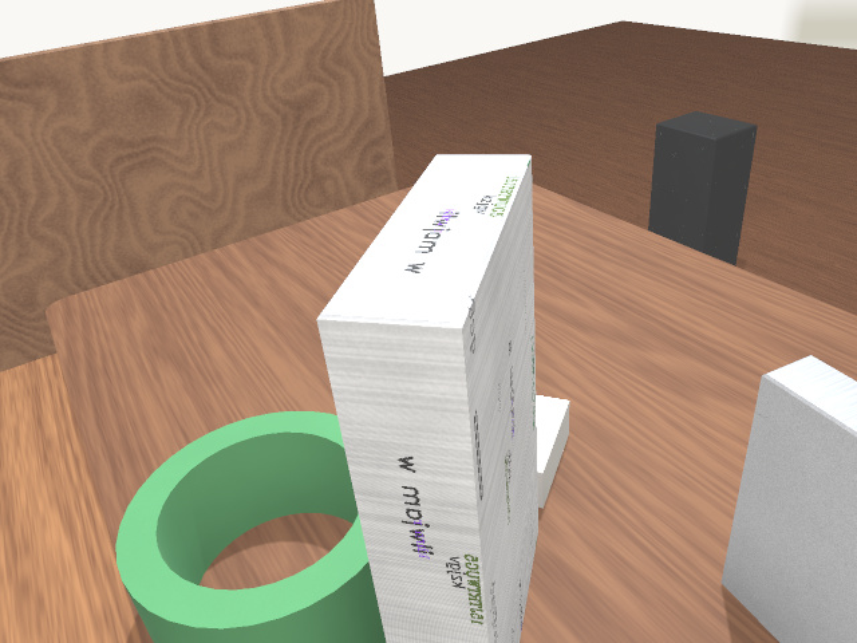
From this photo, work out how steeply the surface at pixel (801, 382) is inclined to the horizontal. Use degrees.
0
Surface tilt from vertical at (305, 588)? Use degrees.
90
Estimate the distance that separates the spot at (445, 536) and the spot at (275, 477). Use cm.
15.5
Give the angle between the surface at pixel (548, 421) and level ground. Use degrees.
0
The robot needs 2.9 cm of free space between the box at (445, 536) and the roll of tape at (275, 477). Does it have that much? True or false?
false
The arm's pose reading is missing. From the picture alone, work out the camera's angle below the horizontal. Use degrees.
32
